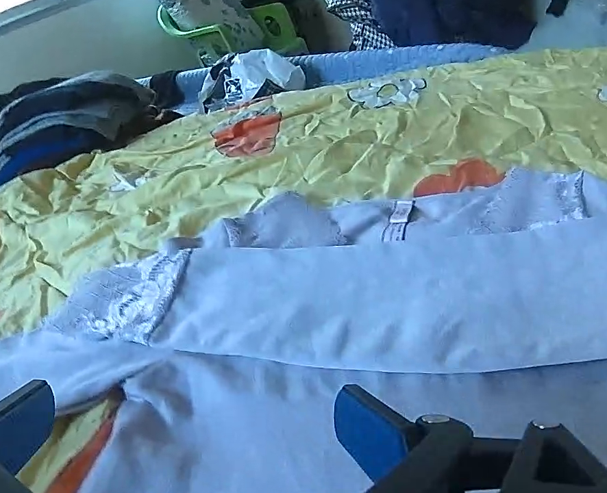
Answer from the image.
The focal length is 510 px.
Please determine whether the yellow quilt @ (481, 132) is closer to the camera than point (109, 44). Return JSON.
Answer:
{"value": true}
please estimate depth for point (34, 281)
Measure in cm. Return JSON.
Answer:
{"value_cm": 40.8}
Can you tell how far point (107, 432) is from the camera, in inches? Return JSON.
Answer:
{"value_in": 9.3}
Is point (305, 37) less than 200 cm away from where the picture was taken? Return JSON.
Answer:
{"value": false}
